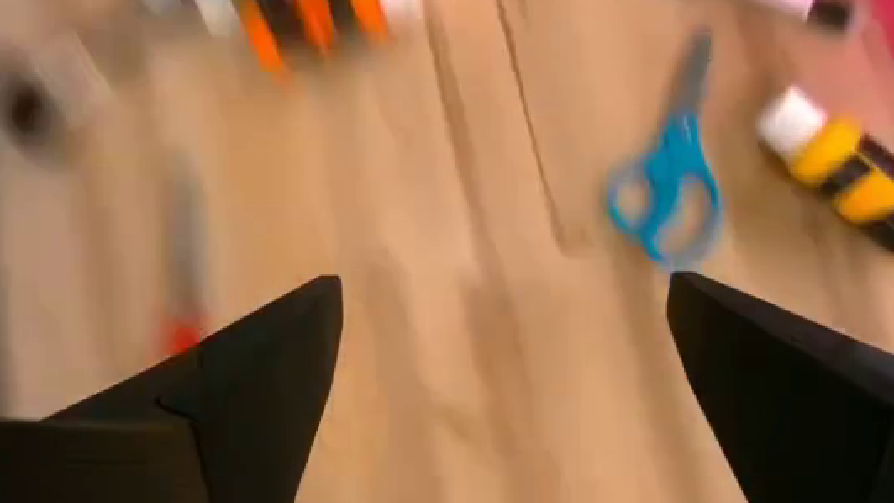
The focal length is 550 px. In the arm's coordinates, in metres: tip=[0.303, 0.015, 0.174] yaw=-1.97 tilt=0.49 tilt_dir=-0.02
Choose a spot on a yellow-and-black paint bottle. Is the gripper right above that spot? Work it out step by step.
Yellow-and-black paint bottle: at (864, 182)
Going straight down, the gripper lands at: (553, 274)
Error right in the image ≈ 0.139 m
Error up in the image ≈ 0.043 m
Image right, in the arm's axes = (cos(yaw), sin(yaw)) = (cos(-1.97), sin(-1.97)) = (-0.389, -0.921)
Image up, in the arm's axes = (-sin(yaw), cos(yaw)) = (0.921, -0.389)
Move = error right × image right + error up × image up = 0.139 × (-0.389, -0.921) + 0.043 × (0.921, -0.389) = (-0.014, -0.145) m
Goal = tip + move = (0.303, 0.015) + (-0.014, -0.145) = (0.289, -0.130) m
Distance to move = √((-0.014)² + (-0.145)²) = 0.146 m
Lined up (within 0.02 m)? 0.146 ≥ 0.02, so no
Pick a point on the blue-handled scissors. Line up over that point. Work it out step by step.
Blue-handled scissors: at (666, 189)
Going straight down, the gripper lands at: (553, 274)
Error right in the image ≈ 0.058 m
Error up in the image ≈ 0.044 m
Image right, in the arm's axes = (cos(yaw), sin(yaw)) = (cos(-1.97), sin(-1.97)) = (-0.389, -0.921)
Image up, in the arm's axes = (-sin(yaw), cos(yaw)) = (0.921, -0.389)
Move = error right × image right + error up × image up = 0.058 × (-0.389, -0.921) + 0.044 × (0.921, -0.389) = (0.018, -0.071) m
Goal = tip + move = (0.303, 0.015) + (0.018, -0.071) = (0.321, -0.056) m
Distance to move = √(0.018² + (-0.071)²) = 0.073 m
Lined up already (within 0.02 m)? 0.073 ≥ 0.02, so no
